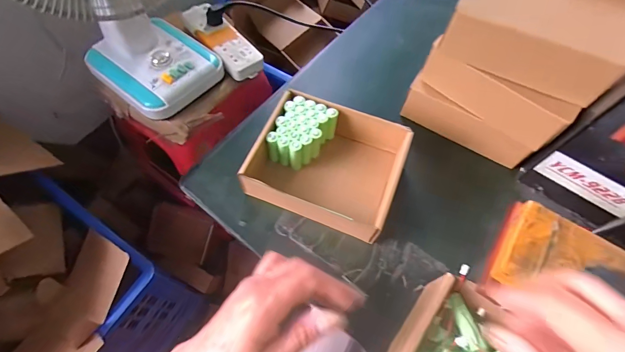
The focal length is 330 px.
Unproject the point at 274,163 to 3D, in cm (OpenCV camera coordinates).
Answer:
(-4.9, -1.6, 42.3)

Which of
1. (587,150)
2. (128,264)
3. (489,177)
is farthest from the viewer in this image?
(128,264)

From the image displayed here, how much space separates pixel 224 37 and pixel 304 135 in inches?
19.01

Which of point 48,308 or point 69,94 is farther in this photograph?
point 69,94

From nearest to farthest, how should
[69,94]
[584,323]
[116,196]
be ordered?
[584,323], [69,94], [116,196]

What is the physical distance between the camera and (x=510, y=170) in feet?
1.382

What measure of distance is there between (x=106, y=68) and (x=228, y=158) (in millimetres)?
461

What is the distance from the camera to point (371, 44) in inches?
21.23

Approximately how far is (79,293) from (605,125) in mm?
881

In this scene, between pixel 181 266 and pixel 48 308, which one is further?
pixel 181 266

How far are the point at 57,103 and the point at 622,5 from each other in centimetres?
130.3

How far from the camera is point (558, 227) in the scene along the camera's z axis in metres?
0.285

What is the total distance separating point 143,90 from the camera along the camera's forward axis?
0.647m

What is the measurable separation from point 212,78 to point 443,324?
612mm

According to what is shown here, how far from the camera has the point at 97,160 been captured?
44.15 inches

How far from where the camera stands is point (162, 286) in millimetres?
840

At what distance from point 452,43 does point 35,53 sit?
3.572 feet

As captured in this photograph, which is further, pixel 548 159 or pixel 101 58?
pixel 101 58

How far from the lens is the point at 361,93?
0.557m

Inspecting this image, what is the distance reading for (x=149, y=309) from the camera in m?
0.813

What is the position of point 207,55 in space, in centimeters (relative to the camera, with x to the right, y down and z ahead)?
(-22.6, -26.0, 70.0)

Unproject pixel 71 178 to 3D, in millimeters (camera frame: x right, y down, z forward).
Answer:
(-782, 9, 1052)

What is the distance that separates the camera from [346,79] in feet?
1.770
